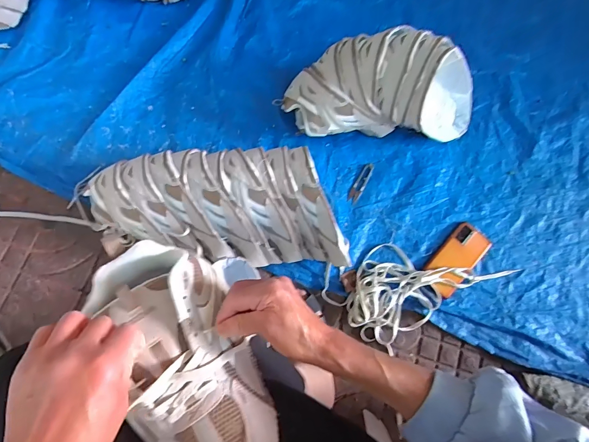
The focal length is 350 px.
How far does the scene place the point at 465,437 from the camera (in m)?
0.293

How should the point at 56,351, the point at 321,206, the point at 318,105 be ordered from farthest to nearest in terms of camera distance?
the point at 318,105
the point at 321,206
the point at 56,351

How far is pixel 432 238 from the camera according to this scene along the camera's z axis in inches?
30.20

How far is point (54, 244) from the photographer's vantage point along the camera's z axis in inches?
25.95

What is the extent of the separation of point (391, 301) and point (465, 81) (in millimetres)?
475

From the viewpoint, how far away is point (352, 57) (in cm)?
66.8

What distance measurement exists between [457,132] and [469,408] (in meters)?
0.667

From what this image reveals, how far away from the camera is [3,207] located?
2.167 ft

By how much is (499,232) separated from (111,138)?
864mm

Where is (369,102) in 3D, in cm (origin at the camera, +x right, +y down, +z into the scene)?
(14.3, -22.9, 68.1)

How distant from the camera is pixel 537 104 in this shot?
858mm

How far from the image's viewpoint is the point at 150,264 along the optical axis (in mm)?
357

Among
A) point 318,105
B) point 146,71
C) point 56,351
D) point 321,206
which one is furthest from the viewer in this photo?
point 146,71

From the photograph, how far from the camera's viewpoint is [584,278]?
2.555 feet

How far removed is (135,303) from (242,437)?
6.00 inches

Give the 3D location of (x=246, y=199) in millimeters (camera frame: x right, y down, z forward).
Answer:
(-84, -38, 590)

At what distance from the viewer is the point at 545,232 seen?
0.801m

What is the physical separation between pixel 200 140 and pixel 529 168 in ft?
2.476

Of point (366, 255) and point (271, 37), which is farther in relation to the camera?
point (271, 37)

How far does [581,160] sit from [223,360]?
0.927m

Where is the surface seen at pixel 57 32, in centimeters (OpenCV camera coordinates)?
(-55.1, -43.6, 76.9)

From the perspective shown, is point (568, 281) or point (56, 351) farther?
point (568, 281)

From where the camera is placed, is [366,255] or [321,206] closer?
[321,206]
